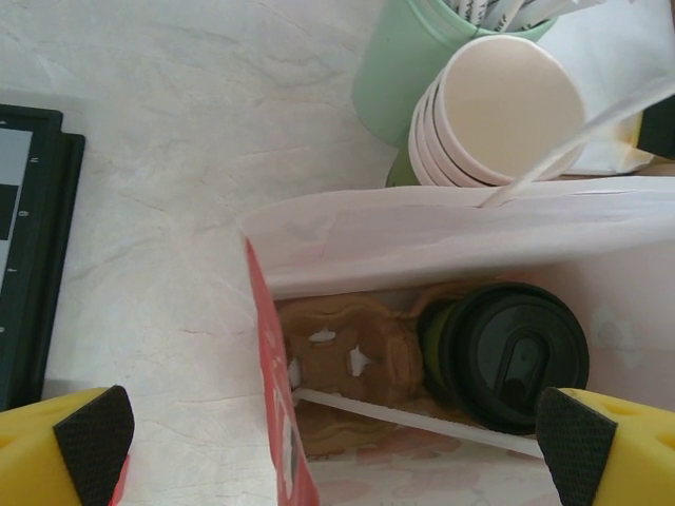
### If the takeout coffee located at (514,353) slid a bit leftward in the camera's view, would the room between it and the gripper become larger or smaller?
Smaller.

### If the camera image were mistakenly flipped horizontally, would the takeout coffee located at (514,353) appear to the left or right of the gripper?
Left.

